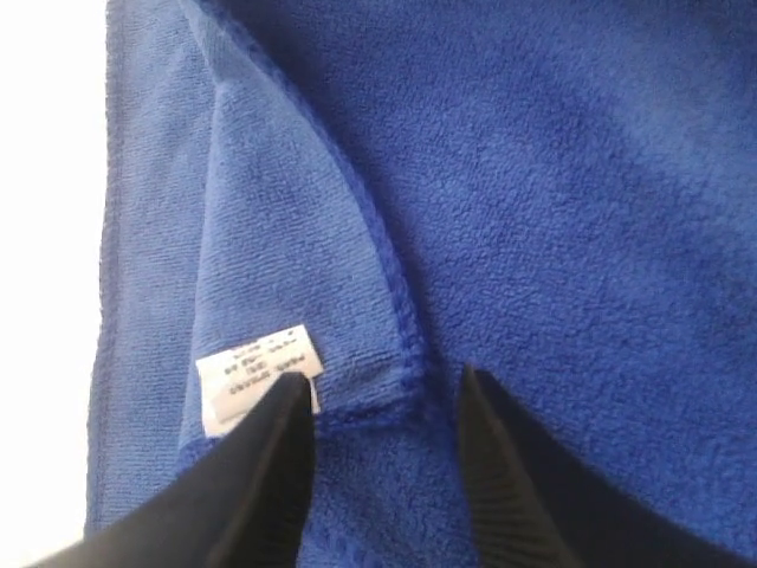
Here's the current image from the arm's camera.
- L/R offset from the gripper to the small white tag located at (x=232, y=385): 3 cm left.
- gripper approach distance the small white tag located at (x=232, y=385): 1 cm.
